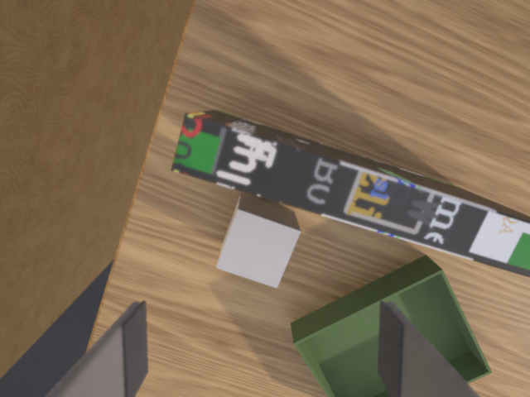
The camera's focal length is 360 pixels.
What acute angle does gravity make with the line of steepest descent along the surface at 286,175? 90°
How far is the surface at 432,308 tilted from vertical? 90°
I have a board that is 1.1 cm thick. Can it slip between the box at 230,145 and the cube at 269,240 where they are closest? yes
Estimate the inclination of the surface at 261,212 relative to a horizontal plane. 90°
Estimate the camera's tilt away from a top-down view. 15°
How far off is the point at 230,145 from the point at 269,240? 7.7 cm
